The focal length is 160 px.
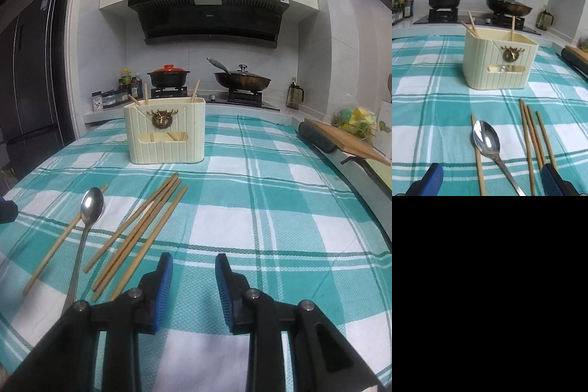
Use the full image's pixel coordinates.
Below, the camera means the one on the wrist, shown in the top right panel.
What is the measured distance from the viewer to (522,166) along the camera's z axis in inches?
8.61

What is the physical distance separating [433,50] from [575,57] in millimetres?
615

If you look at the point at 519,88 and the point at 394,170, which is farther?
the point at 519,88

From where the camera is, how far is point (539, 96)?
399mm

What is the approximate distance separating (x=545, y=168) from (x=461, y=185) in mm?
128

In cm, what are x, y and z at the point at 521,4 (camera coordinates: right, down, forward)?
(19.5, -61.9, 89.2)

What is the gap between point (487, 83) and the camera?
1.210 feet

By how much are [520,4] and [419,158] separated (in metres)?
1.031

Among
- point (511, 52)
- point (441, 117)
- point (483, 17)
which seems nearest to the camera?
point (441, 117)

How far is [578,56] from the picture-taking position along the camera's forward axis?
2.095ft

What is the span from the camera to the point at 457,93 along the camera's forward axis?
0.350 metres

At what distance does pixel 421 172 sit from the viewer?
0.185m

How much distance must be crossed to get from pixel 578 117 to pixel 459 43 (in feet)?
1.750

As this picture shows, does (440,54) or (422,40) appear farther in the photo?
(422,40)

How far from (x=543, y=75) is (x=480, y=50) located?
28.7cm

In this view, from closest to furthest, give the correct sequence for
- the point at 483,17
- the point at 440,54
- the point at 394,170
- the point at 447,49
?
the point at 394,170 → the point at 440,54 → the point at 447,49 → the point at 483,17

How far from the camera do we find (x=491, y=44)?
1.027 ft

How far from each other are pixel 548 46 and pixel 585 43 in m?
0.307

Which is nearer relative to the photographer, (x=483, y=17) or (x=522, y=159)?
(x=522, y=159)

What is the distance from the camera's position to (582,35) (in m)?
0.918

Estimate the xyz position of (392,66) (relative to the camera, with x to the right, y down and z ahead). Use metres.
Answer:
(-0.301, -0.110, 0.424)

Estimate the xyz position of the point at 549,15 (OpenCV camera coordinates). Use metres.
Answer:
(0.481, -0.711, 1.133)

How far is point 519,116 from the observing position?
0.318 metres
